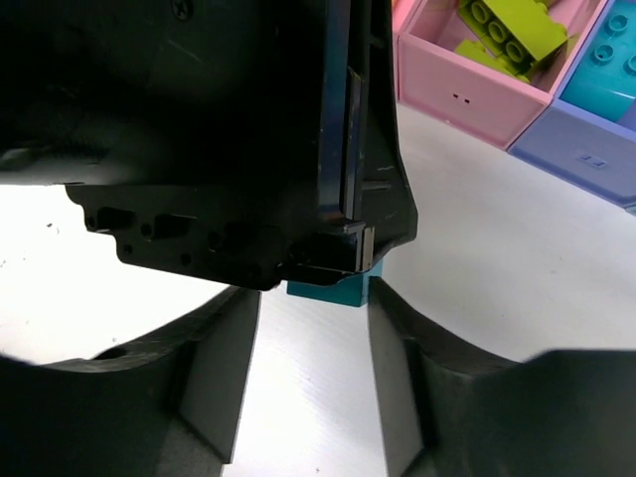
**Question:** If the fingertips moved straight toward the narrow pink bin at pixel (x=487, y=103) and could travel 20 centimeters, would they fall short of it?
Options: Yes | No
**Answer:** No

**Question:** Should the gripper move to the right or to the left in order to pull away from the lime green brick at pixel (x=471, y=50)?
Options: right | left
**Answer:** left

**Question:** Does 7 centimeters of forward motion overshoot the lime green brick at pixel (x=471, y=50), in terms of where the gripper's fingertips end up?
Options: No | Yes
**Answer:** No

